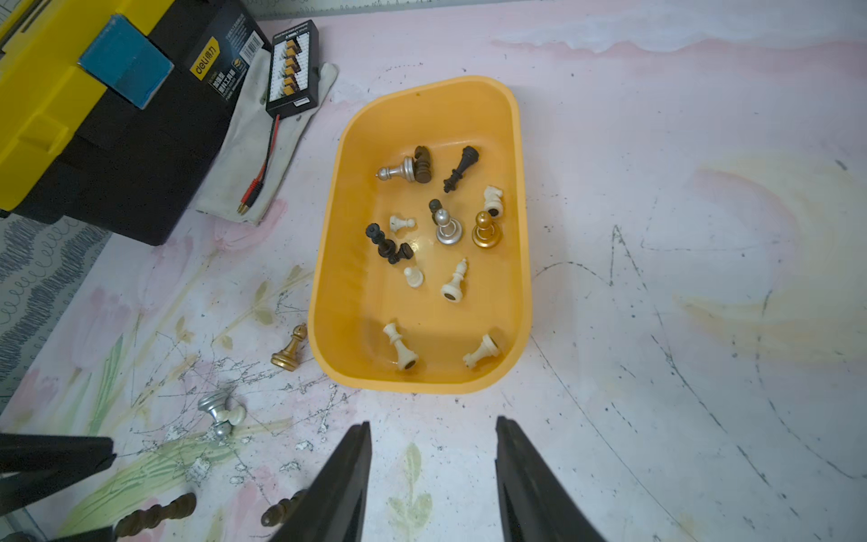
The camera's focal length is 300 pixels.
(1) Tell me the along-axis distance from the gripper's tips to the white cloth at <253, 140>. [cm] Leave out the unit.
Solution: 36.7
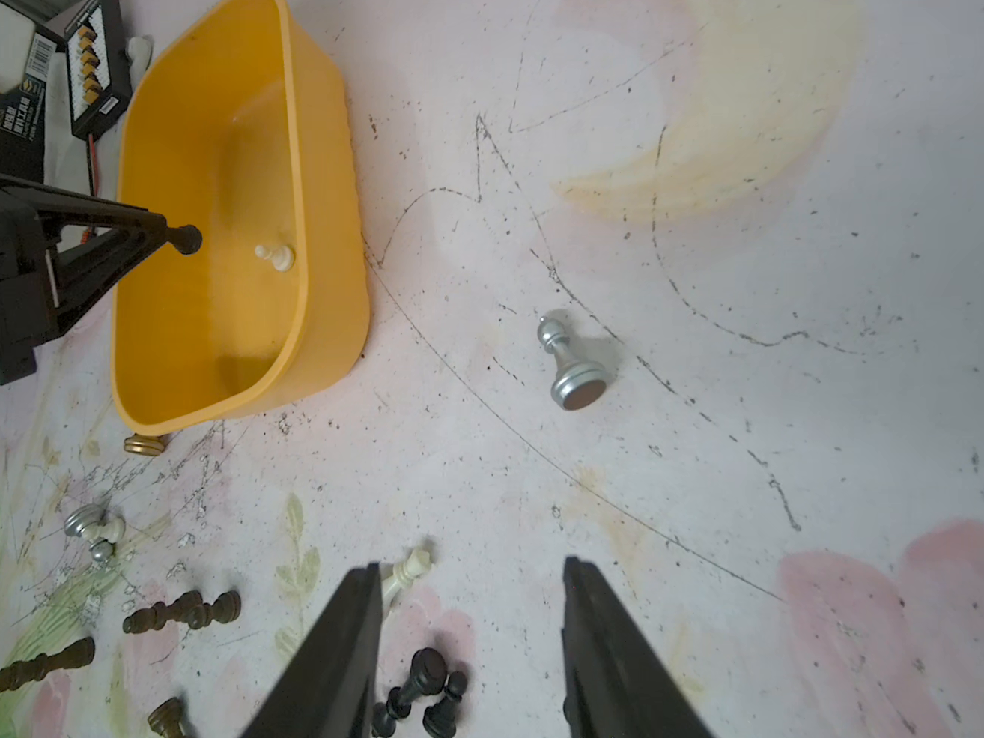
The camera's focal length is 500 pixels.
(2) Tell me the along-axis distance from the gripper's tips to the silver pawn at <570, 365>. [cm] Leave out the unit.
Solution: 11.8
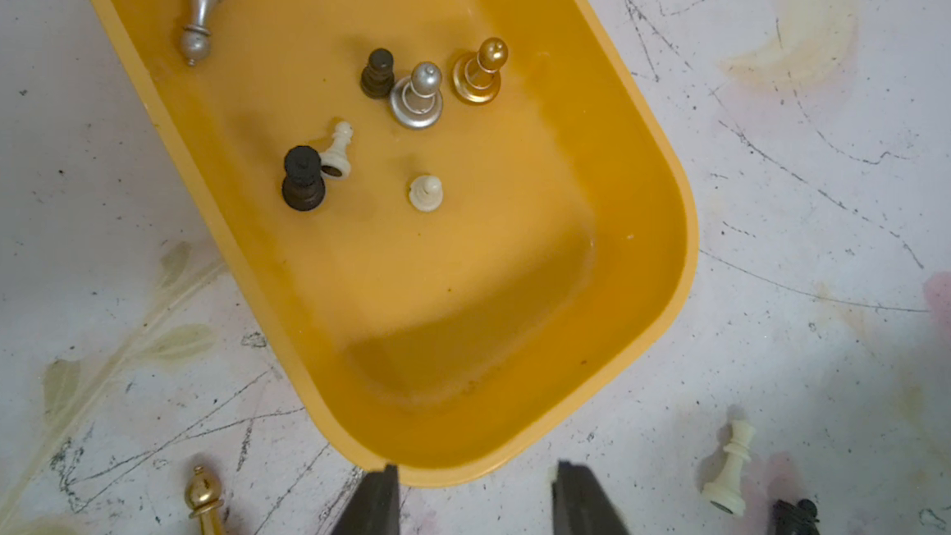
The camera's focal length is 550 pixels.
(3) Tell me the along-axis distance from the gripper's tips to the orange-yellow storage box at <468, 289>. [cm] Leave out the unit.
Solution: 14.7
